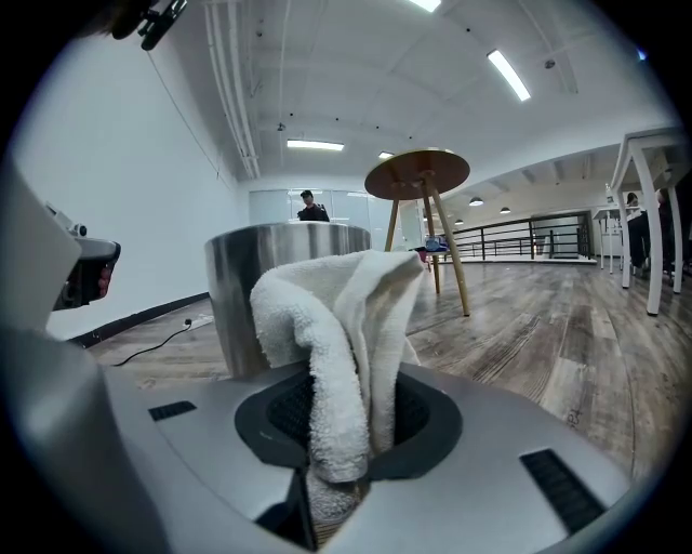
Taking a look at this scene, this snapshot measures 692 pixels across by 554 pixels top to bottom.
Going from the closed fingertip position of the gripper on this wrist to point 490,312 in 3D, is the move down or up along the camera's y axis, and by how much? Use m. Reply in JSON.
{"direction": "down", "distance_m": 0.098}

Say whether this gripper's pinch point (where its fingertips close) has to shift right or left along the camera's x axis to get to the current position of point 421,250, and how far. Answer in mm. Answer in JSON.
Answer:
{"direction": "right", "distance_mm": 342}

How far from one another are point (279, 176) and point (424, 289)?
4.351 meters

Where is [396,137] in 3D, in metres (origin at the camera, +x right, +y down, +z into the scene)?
(1.316, -3.818, 3.547)

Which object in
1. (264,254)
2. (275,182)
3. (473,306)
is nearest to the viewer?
(264,254)

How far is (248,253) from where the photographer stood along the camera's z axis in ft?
0.407

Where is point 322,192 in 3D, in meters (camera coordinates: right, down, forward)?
(-0.684, -2.332, 4.100)

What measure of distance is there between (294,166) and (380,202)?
2687mm

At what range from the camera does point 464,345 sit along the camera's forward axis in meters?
0.380

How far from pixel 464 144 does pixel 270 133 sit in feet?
16.379

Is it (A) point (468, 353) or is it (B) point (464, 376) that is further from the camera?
(A) point (468, 353)

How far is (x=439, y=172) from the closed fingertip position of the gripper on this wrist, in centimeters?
96.0

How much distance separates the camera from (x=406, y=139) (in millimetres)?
3580

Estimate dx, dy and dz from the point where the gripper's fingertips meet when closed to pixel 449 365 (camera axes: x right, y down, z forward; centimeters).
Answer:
(24.1, 14.9, 20.9)

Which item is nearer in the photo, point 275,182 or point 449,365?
point 449,365

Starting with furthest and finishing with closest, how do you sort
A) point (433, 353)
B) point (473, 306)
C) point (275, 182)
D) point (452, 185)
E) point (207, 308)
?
1. point (275, 182)
2. point (207, 308)
3. point (452, 185)
4. point (473, 306)
5. point (433, 353)

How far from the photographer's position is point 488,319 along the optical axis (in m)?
0.506

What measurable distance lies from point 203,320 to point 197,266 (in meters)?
1.506

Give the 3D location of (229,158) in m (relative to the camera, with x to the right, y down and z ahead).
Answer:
(-2.493, -2.521, 2.532)

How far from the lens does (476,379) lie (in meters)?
0.247

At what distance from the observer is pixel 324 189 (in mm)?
4110

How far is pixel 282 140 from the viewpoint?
3.053 metres

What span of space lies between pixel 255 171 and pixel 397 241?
452.5 cm

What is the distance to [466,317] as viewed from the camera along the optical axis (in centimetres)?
57.3

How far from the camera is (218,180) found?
2212mm

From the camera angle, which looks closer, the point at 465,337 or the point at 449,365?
the point at 449,365

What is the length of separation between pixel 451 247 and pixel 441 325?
0.338m
